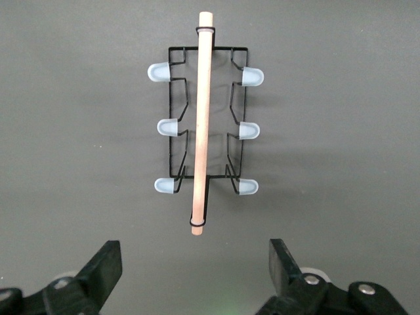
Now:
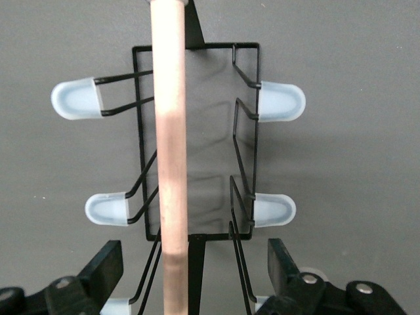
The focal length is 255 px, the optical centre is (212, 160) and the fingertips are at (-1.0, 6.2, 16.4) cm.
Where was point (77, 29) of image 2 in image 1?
[133, 35]
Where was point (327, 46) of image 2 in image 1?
[290, 51]
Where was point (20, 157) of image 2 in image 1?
[87, 118]
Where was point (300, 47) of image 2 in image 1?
[273, 51]
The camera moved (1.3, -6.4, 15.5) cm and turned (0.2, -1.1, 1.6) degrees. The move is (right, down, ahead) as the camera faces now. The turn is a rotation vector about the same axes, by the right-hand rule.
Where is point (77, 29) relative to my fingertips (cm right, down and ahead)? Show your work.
Match in image 1: (133, 35)
Lens distortion: small
With the camera's turn undone = (133, 35) rotated by (-0.2, 1.1, -1.6) degrees = (135, 39)
Disparity in x = 135 - 77 = 58 px
Pixels from centre = 135 - 212 = -77 px
Depth = (focal length * move right - pixels from centre * move ahead) / disparity = (255 * 1.3 - (-77) * 15.5) / 58 = (331.5 - (-1193.5)) / 58 = 1525 / 58 = 26.3 cm
Right of the camera ≈ -14.1 cm
Down from the camera ≈ -13.7 cm
From the fingertips = (right, down, depth) - fingertips = (-14.1, -13.7, 26.3) - (-1.0, 6.2, 16.4) = (-13.1, -19.9, 9.9) cm
If I closed now, would that point be between the fingertips? no
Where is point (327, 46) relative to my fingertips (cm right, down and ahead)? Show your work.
Match in image 1: (290, 51)
Lens distortion: small
With the camera's turn undone = (290, 51) rotated by (-0.2, 1.1, -1.6) degrees = (292, 49)
Disparity in x = 292 - 327 = -35 px
Pixels from centre = 292 - 212 = 80 px
Depth = (focal length * move right - pixels from centre * move ahead) / disparity = (255 * 1.3 - 80 * 15.5) / (-35) = (331.5 - 1240) / (-35) = -908.5 / (-35) = 26.0 cm
Right of the camera = (x - centre x) * depth / focal length = (327 - 212) * 26.0 / 255 = 11.7 cm
Down from the camera = (y - centre y) * depth / focal length = (46 - 160) * 26.0 / 255 = -11.6 cm
From the fingertips = (right, down, depth) - fingertips = (11.7, -11.6, 26.0) - (-1.0, 6.2, 16.4) = (12.7, -17.8, 9.6) cm
If I closed now, would that point be between the fingertips? no
